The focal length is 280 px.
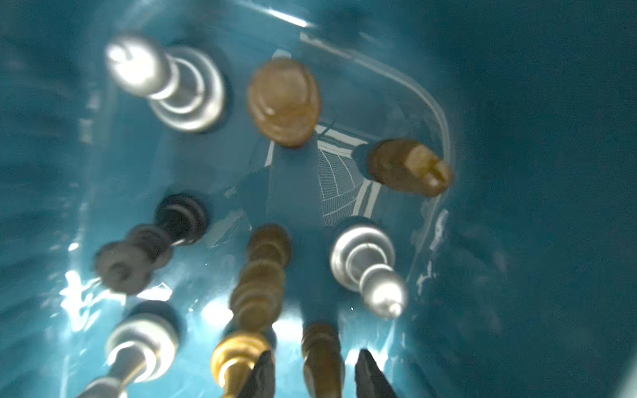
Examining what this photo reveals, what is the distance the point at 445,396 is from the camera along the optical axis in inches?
3.73

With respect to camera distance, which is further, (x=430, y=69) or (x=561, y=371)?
(x=430, y=69)

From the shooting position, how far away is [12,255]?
0.284ft

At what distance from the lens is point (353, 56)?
0.335ft

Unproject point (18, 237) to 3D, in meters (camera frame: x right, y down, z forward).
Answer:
(-0.096, 0.012, 0.087)

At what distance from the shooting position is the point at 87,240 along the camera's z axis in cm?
10.3

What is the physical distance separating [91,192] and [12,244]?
0.025m

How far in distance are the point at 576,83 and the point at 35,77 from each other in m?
0.146

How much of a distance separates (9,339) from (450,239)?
164 mm

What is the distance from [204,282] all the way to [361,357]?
66 millimetres

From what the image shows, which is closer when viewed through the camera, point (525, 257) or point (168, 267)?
point (525, 257)

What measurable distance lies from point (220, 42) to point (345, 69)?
0.045 m

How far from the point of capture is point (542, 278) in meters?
0.075

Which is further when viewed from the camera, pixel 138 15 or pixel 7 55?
pixel 138 15

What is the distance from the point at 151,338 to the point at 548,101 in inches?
5.85

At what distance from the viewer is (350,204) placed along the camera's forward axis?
11.1cm

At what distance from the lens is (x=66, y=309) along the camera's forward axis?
0.106 m

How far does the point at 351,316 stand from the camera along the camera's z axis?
0.385 feet

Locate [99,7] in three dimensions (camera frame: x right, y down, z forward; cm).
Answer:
(-6.9, -5.6, 8.9)

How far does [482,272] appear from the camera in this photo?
95 millimetres

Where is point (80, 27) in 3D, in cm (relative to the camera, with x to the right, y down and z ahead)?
(-7.4, -4.9, 8.7)
